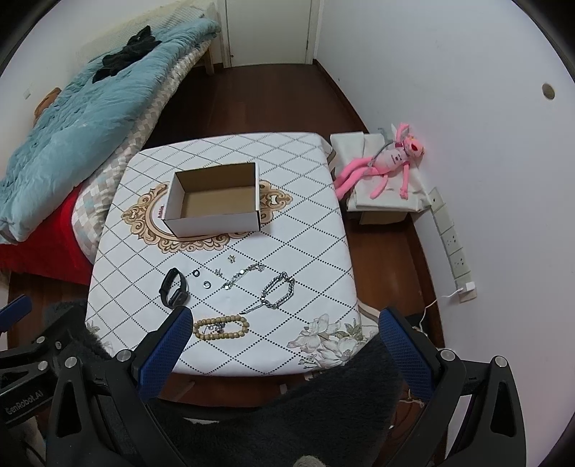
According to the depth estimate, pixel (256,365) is 31.7 cm from the camera.
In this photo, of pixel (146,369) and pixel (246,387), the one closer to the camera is pixel (146,369).
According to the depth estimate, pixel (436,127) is 58.4 cm from the camera.
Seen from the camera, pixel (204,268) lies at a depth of 38.3 cm.
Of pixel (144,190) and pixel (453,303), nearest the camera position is pixel (144,190).
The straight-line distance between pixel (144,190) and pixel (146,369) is 52.4 cm.
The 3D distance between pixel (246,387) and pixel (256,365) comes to 44.3 cm.
